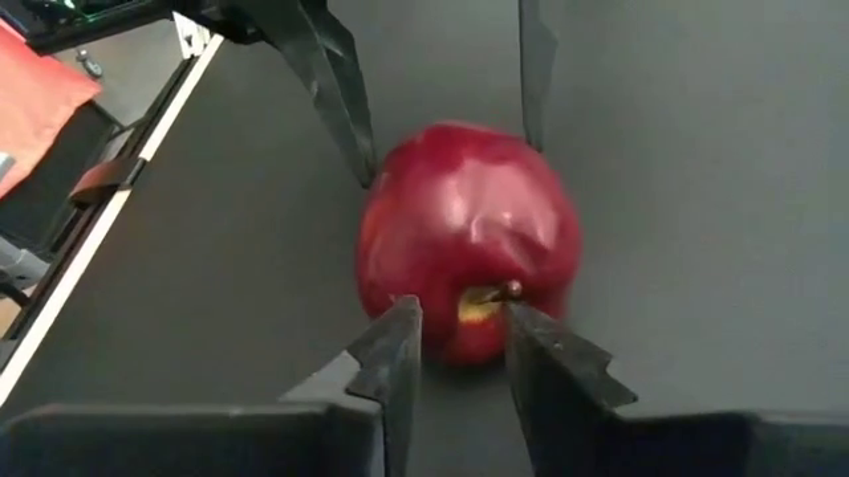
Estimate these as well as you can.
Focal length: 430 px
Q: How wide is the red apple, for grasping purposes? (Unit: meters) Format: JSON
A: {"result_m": 0.066}
